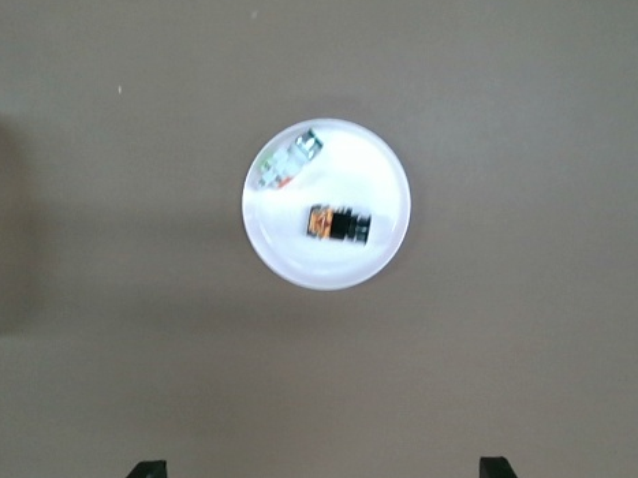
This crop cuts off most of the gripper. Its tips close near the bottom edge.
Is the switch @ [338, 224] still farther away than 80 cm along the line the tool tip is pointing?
no

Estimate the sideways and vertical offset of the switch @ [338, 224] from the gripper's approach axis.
left 0.8 cm, up 6.8 cm

